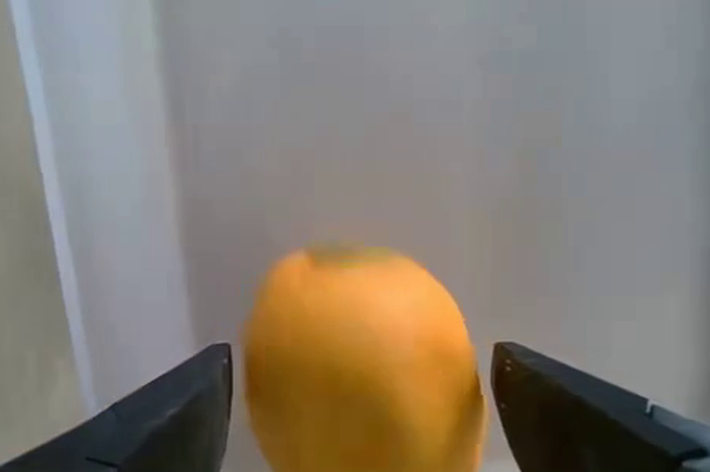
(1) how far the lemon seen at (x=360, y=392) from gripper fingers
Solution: 1.1 cm.
